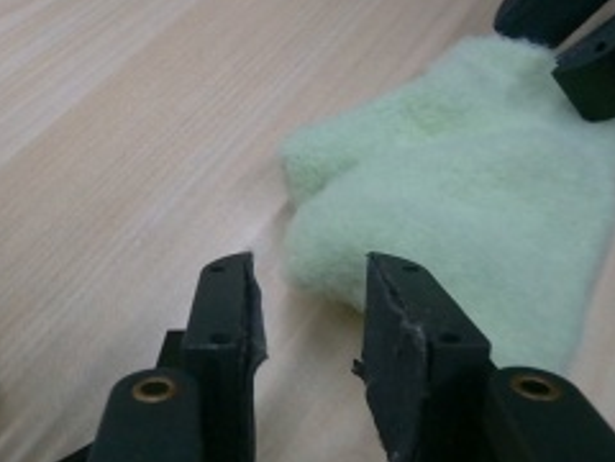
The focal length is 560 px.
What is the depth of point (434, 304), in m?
0.078
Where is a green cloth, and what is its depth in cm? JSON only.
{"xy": [459, 175], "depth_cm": 13.1}
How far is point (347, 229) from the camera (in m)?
0.105
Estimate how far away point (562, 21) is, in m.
0.162
